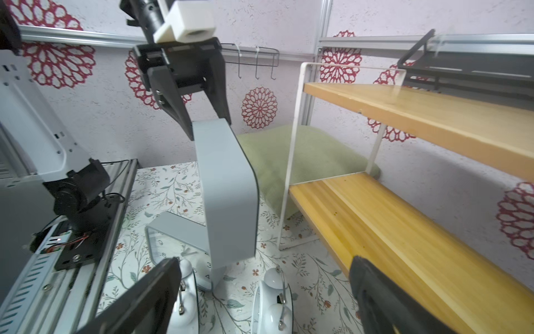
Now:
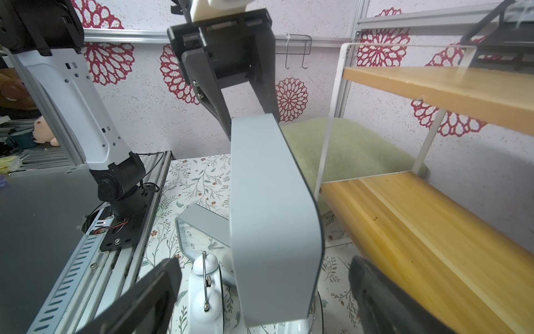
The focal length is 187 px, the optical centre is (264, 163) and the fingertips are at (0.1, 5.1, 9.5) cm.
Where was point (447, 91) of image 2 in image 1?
[376, 107]
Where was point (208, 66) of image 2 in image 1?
[171, 79]
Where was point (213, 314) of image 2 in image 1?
[188, 317]
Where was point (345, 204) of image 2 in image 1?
[310, 203]
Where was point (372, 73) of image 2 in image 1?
[325, 89]
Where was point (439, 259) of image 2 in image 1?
[384, 243]
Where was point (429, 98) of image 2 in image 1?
[365, 111]
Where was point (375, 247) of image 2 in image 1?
[335, 237]
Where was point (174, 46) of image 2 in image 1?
[140, 61]
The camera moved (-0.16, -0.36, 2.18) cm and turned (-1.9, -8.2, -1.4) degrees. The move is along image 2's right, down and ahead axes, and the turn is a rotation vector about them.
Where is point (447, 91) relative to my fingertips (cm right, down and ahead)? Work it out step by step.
Match in image 1: (376, 107)
Lens distortion: small
Corrected for the turn = (376, 107) rotated by (1.9, 8.2, 1.4) degrees = (419, 97)
Shift in x = 419 − 447 = -28 px
Pixels from centre = 419 − 264 = 155 px
Depth = (focal length × move right − pixels from centre × move ahead) / shift = (187 × (-0.16) − 155 × 2.18) / (-28) = (-29.92 − 337.9) / (-28) = -367.82 / (-28) = 13.1 cm
Right of the camera ≈ 12.8 cm
Down from the camera ≈ -4.7 cm
Offset = (right, down, depth) − fingertips = (12.8, -4.7, 13.1) − (0.1, 5.1, 9.5) = (12.7, -9.8, 3.6) cm
Between the fingers? no
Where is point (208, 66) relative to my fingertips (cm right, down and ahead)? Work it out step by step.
Match in image 1: (171, 79)
Lens distortion: small
Corrected for the turn = (171, 79) rotated by (1.9, 8.2, 1.4) degrees = (203, 75)
Shift in y = 75 − 66 = 9 px, too small to triangulate
Depth ≈ 16.4 cm
Right of the camera ≈ -4.9 cm
Down from the camera ≈ -7.9 cm
Offset = (right, down, depth) − fingertips = (-4.9, -7.9, 16.4) − (0.1, 5.1, 9.5) = (-5.0, -13.0, 6.9) cm
Between the fingers? no
